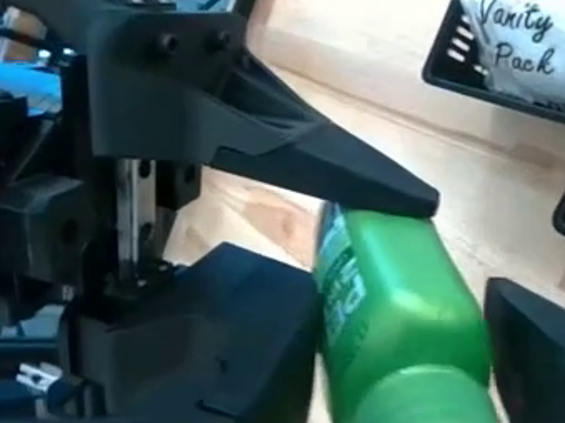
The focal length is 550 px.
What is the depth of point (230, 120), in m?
0.122
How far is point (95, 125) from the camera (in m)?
0.117
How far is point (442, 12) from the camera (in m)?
0.383
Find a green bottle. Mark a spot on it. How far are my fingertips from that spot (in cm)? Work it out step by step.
Where the fingertips would meet: pixel (413, 310), depth ≈ 10.9 cm
Green bottle: pixel (405, 343), depth ≈ 8.5 cm
Forward = object depth - fingertip depth = 8.5 - 10.9 = -2.4 cm
Right of the fingertips ≈ -0.3 cm
Down from the fingertips ≈ 0.1 cm
Distance = √(forward² + right² + down²) = √((-2.4)² + (-0.3)² + 0.1²) = 2.4 cm
